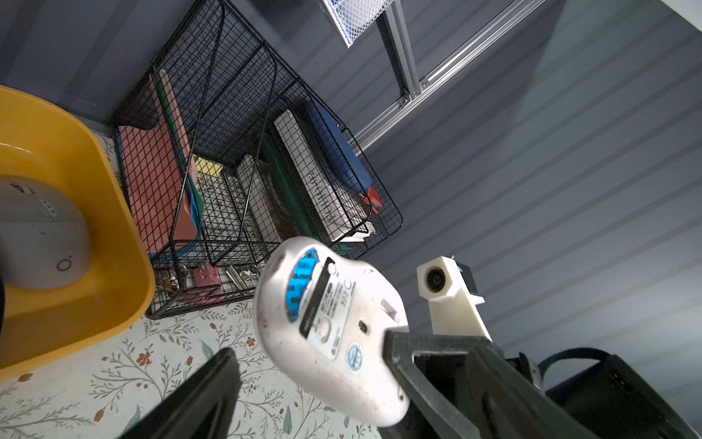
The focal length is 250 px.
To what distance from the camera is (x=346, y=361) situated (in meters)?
0.10

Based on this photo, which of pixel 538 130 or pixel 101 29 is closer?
pixel 101 29

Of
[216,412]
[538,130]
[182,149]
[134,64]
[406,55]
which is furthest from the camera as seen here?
[538,130]

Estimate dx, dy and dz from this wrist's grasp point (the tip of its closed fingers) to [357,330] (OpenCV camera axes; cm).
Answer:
(0.3, -0.4, 1.5)

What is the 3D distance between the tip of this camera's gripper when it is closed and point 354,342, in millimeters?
11

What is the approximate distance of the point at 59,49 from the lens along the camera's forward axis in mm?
297

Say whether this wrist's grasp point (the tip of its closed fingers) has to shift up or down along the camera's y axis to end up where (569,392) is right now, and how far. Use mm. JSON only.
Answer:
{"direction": "down", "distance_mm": 60}

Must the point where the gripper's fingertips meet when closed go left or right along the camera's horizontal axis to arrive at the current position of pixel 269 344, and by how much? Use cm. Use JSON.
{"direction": "left", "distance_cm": 2.7}

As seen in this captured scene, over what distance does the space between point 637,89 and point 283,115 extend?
0.74 meters

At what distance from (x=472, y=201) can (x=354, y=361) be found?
61.3 centimetres

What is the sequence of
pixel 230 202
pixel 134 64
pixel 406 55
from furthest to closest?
pixel 406 55, pixel 230 202, pixel 134 64

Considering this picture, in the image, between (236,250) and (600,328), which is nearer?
(236,250)

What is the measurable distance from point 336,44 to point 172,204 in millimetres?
391

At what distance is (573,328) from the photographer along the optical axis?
0.52 m

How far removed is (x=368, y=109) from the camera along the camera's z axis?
2.203ft

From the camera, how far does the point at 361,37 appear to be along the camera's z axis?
1.582ft

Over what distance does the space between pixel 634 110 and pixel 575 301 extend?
0.40 m

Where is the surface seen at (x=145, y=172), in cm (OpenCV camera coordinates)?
(-28.0, -5.9, 33.5)

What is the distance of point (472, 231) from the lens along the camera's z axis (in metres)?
0.62

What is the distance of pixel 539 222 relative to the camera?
56.3cm

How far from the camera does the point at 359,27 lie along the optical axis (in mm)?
323

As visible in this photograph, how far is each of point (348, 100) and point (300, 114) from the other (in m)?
0.16

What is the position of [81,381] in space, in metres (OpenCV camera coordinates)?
(-0.238, 0.135, 0.217)

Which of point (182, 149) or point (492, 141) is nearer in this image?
point (182, 149)

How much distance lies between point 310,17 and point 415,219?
0.48 meters

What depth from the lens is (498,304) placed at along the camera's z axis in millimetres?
583

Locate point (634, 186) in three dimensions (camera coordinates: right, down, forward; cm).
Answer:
(58.3, -6.3, 50.3)
